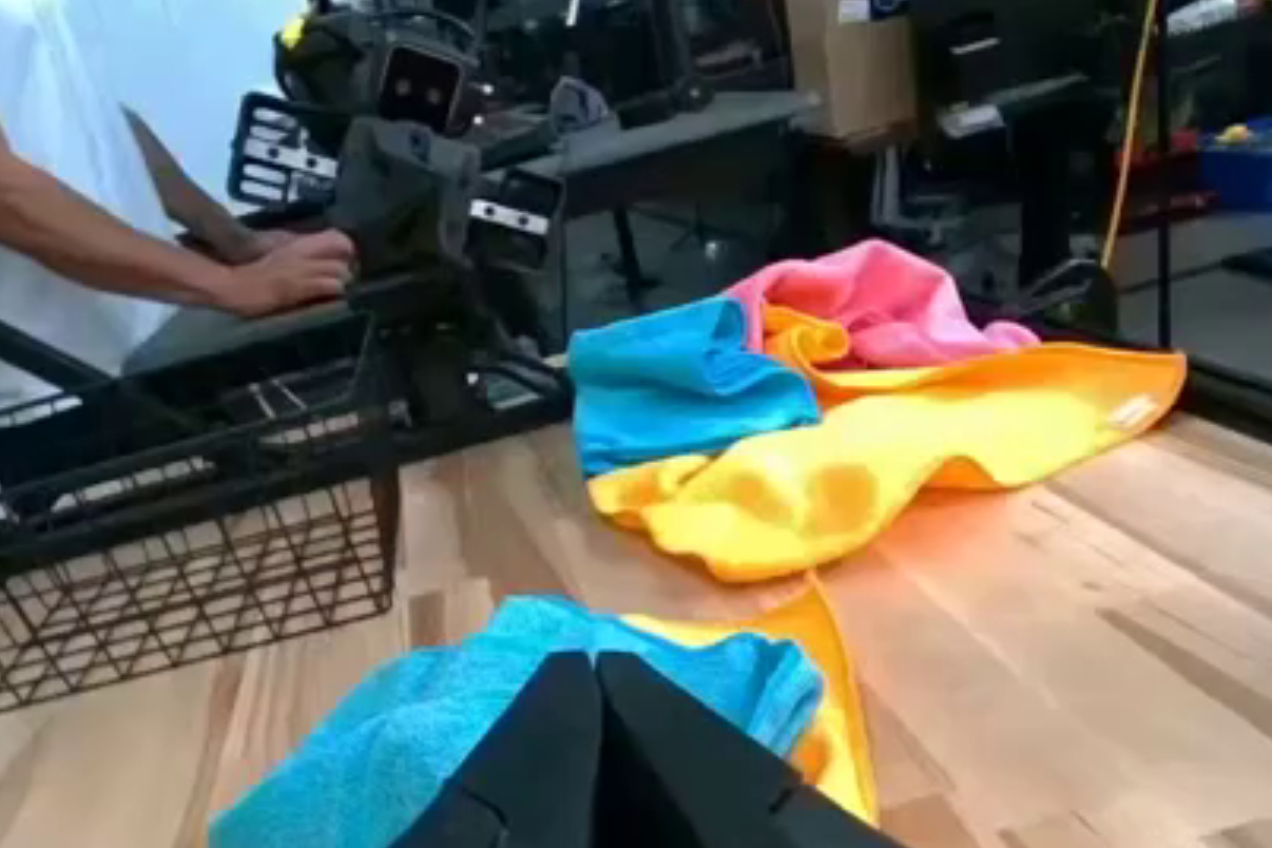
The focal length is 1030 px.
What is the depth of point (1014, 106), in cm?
216.9
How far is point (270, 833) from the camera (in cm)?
33.6
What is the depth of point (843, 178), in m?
2.758
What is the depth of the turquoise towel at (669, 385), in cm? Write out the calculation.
Real span ≈ 12.6 cm
Edge pixels: (577, 409), (771, 360)
Apparent span = √((771 - 577)² + (409 - 360)²) = 200 px
Distance from the camera = focal length × real span / apparent span = 1030 × 12.6 / 200 = 64.9 cm
